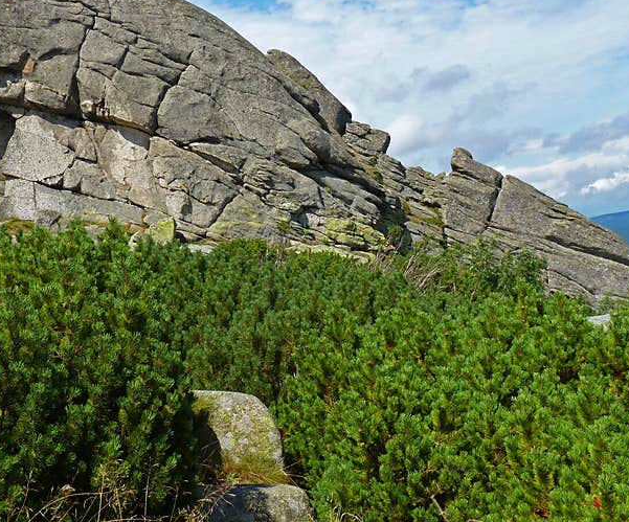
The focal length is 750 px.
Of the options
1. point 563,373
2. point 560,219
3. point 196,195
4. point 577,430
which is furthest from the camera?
point 560,219

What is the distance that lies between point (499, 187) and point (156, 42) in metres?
24.0

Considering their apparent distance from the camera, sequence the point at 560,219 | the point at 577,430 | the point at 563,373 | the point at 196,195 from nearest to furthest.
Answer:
the point at 577,430
the point at 563,373
the point at 196,195
the point at 560,219

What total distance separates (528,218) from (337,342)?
41611 mm

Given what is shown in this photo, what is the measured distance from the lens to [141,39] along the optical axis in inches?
1593

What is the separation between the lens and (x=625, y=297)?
43325 millimetres

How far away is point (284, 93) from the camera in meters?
43.2

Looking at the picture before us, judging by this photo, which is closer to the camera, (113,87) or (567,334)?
(567,334)

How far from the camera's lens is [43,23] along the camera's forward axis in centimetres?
3892

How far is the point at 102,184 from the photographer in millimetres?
38713

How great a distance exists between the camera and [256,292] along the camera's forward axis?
12.5 meters

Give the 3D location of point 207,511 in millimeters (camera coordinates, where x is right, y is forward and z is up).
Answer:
(-881, 6285, -2052)

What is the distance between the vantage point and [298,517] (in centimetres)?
714

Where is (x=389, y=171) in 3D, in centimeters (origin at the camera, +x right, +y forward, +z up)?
(490, 4941, 589)

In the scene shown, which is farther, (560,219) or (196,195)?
(560,219)

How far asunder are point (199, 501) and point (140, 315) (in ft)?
5.29

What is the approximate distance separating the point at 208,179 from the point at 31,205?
29.8ft

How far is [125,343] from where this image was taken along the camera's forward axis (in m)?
5.97

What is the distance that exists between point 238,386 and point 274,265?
6.21 m

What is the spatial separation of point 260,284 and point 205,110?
93.9 feet

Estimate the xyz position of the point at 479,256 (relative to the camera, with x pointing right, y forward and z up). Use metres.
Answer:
(6.81, 31.74, 0.19)

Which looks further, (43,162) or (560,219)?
(560,219)

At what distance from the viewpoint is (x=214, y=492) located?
6545 millimetres
